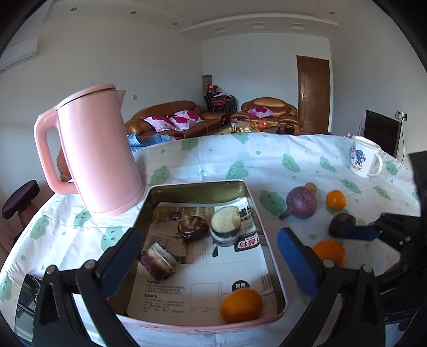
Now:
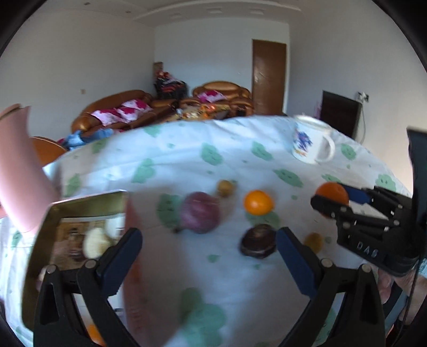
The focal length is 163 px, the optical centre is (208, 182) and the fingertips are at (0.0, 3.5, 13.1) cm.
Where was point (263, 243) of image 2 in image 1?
[347, 224]
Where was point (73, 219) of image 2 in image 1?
[172, 203]
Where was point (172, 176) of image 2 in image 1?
[264, 177]
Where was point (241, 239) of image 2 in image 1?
[329, 225]
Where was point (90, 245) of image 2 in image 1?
[219, 221]
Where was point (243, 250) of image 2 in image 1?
[331, 233]
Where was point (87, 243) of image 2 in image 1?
[215, 219]
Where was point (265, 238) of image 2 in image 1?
[348, 221]
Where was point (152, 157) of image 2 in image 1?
[243, 160]
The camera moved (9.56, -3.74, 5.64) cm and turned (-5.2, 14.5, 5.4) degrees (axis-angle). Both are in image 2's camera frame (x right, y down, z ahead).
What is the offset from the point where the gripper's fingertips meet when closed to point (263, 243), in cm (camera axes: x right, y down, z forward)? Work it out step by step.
In image 1: (347, 224)
Lens distortion: too large to triangulate
Estimated depth: about 15.1 cm
Right of the camera: about 5.5 cm
Down from the camera: about 6.1 cm
Offset = (right, down, depth) - fingertips = (5.5, 6.1, 15.1) - (0.0, 3.5, 13.1) = (5.5, 2.6, 2.0) cm
Between the fingers? no
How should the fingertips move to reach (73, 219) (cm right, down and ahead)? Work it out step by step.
In image 1: (172, 203)
Lens distortion: too large to triangulate
Estimated depth: about 18.9 cm
Right of the camera: about -21.6 cm
Down from the camera: about 5.8 cm
Offset = (right, down, depth) - fingertips = (-21.6, 5.8, 18.9) - (0.0, 3.5, 13.1) = (-21.6, 2.3, 5.8) cm
Between the fingers? no
